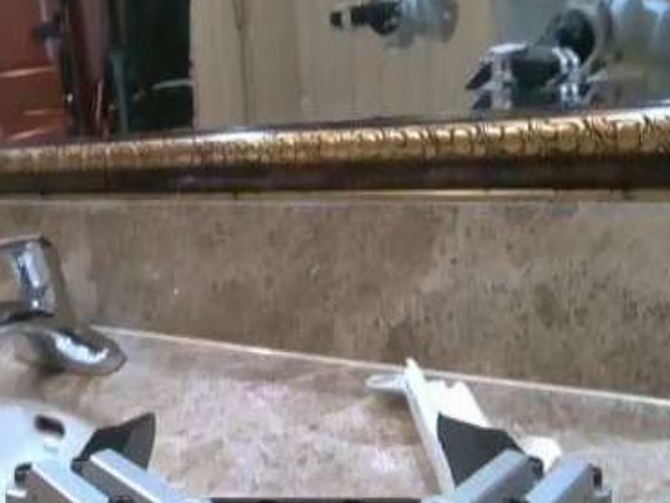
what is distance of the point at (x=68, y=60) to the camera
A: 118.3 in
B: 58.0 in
B
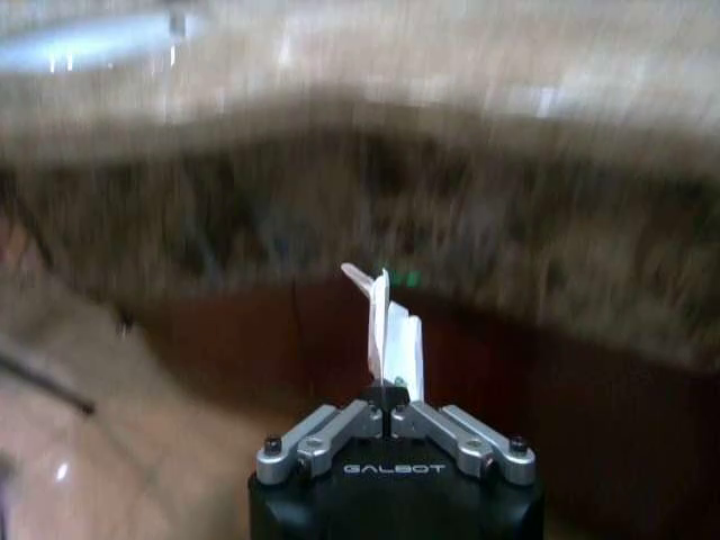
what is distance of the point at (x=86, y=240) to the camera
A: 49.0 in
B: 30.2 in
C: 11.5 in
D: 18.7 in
D
